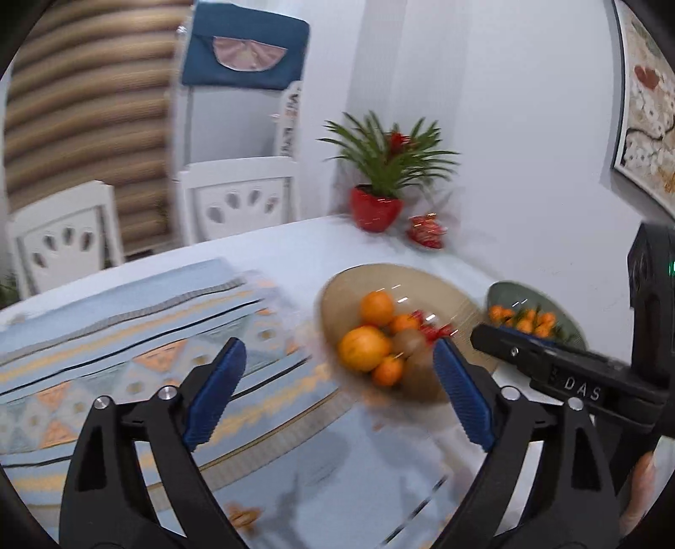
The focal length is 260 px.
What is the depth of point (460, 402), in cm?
8.1
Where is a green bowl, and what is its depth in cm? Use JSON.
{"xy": [509, 294], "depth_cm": 46.4}
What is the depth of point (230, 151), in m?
0.97
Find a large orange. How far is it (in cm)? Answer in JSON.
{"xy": [362, 349], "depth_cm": 28.6}
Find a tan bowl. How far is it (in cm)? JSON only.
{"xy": [413, 288], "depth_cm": 44.3}
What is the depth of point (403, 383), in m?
0.29
